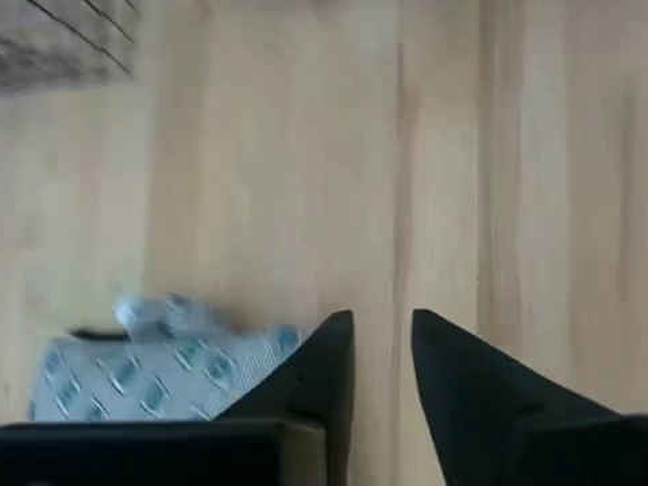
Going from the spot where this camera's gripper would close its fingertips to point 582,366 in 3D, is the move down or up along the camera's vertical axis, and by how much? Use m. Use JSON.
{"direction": "down", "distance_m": 0.045}

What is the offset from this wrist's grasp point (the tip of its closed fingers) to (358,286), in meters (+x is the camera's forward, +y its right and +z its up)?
(0.164, 0.007, -0.007)

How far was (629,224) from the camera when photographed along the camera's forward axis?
22.1cm

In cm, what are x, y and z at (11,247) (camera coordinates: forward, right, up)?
(39.3, -27.5, -0.4)

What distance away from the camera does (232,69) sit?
0.322m

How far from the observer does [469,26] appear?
26.1 cm

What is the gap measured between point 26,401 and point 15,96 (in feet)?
0.886

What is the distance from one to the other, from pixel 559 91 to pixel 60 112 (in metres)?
0.389

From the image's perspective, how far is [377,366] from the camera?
26.4 centimetres

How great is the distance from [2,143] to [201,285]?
25.7 centimetres

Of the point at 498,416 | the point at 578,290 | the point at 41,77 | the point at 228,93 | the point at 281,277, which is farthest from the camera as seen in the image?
the point at 41,77

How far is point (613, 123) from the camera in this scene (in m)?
0.228

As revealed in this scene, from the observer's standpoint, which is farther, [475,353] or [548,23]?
[548,23]

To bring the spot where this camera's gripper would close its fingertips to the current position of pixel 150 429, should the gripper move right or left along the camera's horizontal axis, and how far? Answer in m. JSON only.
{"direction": "left", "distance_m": 0.029}

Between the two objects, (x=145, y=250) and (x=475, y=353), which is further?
(x=145, y=250)

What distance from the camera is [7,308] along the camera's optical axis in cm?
38.8

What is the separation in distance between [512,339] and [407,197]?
10.2 centimetres

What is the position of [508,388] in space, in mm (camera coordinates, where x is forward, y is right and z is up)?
(64, 28, -22)

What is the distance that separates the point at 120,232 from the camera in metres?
0.348

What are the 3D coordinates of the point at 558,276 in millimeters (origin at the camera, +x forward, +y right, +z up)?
(231, 127, -18)

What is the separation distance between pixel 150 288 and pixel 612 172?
1.023ft

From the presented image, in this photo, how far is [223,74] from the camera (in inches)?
12.79

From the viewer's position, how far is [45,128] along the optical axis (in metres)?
0.390

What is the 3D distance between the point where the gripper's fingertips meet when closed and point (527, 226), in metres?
0.166

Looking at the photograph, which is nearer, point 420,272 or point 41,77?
point 420,272

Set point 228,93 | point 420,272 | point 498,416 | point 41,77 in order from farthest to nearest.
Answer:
point 41,77, point 228,93, point 420,272, point 498,416

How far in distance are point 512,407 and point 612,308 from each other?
204mm
